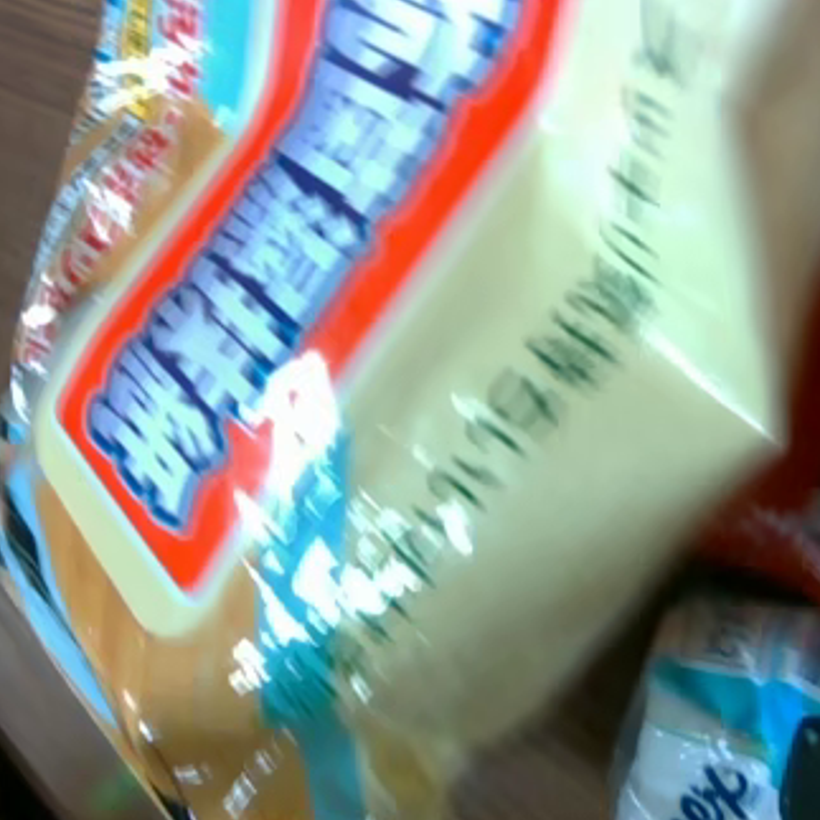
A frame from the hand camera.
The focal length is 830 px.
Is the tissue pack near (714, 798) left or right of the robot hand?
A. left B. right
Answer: B.
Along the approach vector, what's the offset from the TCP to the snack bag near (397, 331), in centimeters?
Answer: 1.5 cm
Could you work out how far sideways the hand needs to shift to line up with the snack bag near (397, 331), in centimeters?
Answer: right by 0.1 cm
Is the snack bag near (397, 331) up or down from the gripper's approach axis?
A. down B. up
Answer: B.
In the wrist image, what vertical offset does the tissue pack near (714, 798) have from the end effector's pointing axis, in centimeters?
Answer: down by 1.0 cm
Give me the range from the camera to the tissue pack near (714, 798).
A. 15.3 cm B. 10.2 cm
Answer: B.
